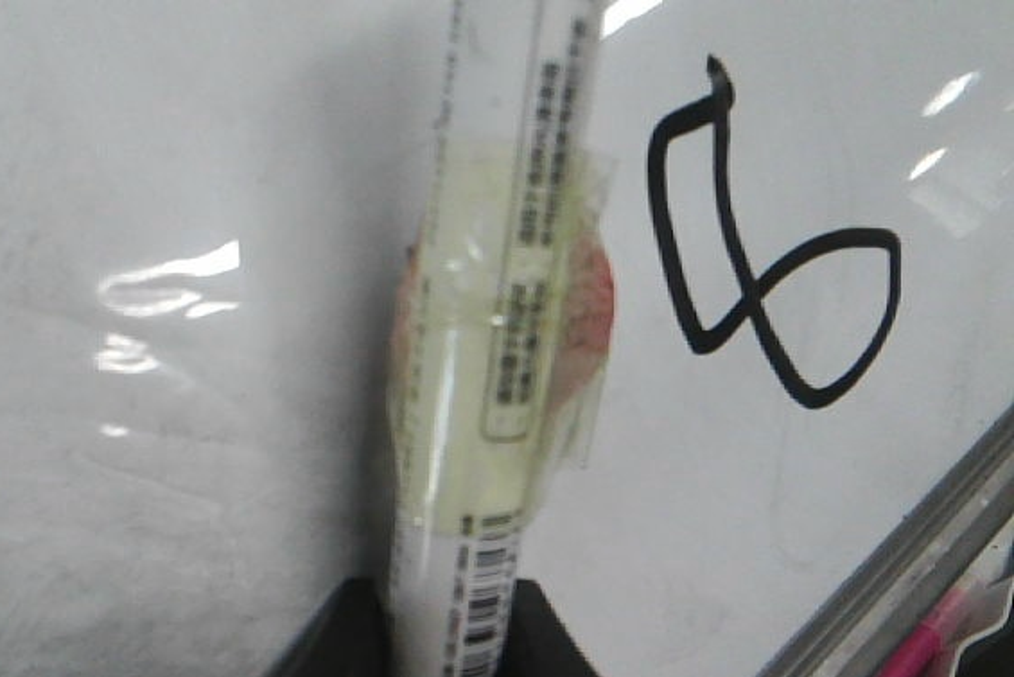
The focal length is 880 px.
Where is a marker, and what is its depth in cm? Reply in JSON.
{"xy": [481, 315], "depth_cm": 8.7}
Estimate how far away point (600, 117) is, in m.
0.131
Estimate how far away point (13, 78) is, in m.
0.094
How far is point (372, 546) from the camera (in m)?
0.124
